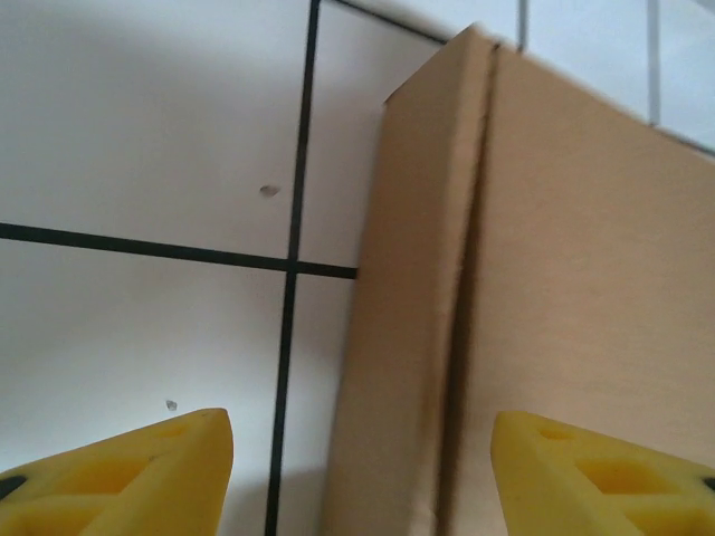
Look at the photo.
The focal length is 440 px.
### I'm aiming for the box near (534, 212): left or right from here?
right

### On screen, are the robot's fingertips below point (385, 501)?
no

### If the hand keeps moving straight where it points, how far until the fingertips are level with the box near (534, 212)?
42 mm

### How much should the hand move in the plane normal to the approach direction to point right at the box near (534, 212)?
right 45 mm; up 35 mm

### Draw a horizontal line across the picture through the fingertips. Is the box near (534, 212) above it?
yes

